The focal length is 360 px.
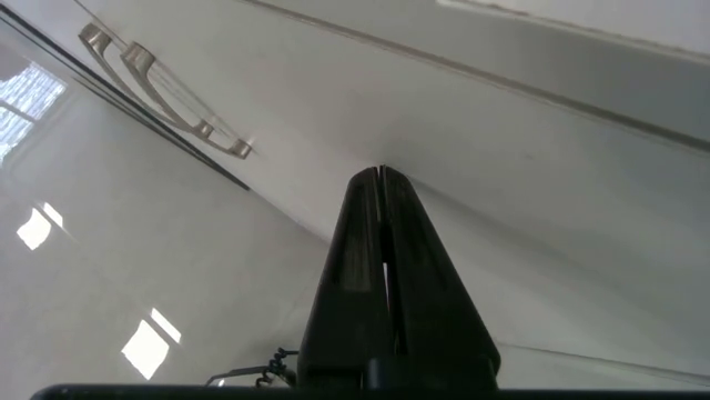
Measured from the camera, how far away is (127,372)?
0.847 m

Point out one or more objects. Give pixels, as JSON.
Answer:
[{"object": "handles", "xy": [139, 61]}]
